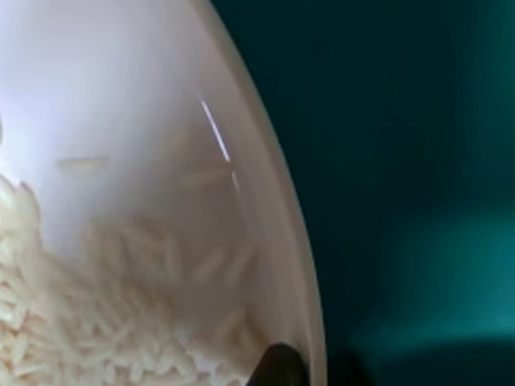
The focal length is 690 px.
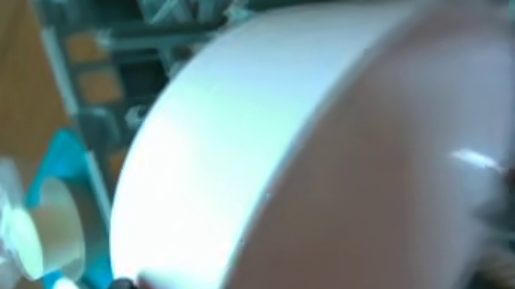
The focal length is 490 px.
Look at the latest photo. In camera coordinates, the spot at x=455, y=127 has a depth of 5.9 inches.
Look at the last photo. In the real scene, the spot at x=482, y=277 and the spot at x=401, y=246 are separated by 3.9 inches, point to point.
